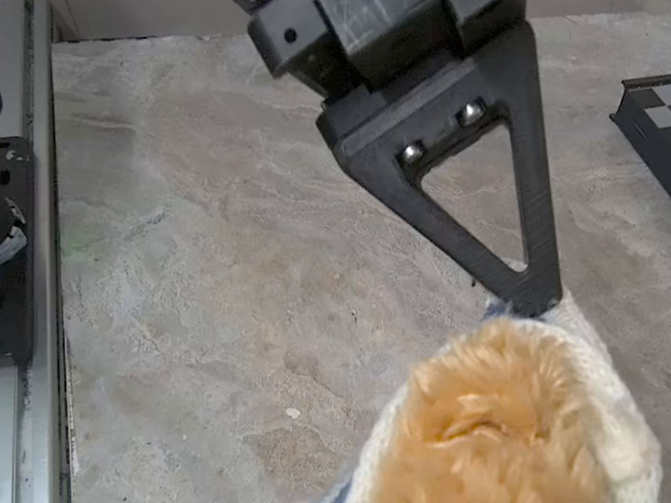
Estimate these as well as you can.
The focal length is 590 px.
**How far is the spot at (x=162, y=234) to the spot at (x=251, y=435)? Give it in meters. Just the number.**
0.181

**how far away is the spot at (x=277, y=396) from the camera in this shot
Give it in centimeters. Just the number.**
40.5

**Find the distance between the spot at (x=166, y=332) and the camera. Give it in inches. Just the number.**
17.4

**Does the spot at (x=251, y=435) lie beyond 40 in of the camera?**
no

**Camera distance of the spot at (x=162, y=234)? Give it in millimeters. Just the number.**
502

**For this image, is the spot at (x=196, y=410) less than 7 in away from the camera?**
no

